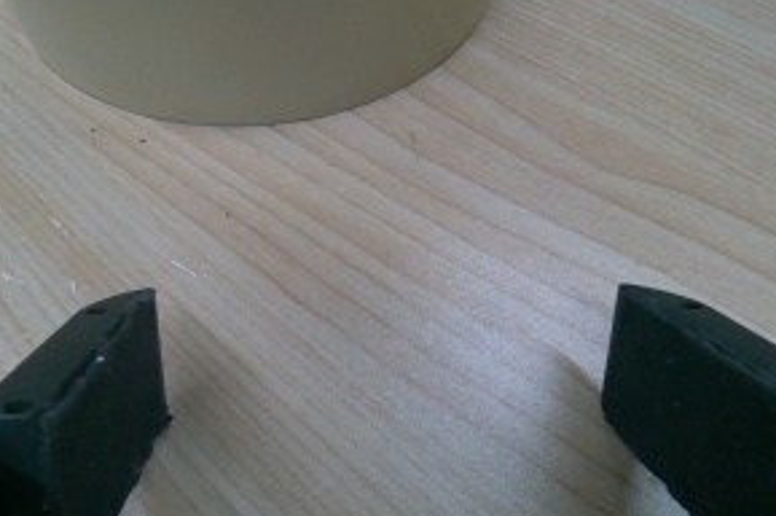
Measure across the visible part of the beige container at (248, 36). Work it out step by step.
Real size ≈ 10.3 cm
Edges: (30, 40), (465, 40)
Size in the image = 465 - 30 = 435 px
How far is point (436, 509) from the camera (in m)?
0.09
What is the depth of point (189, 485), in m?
0.10
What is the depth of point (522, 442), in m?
0.10
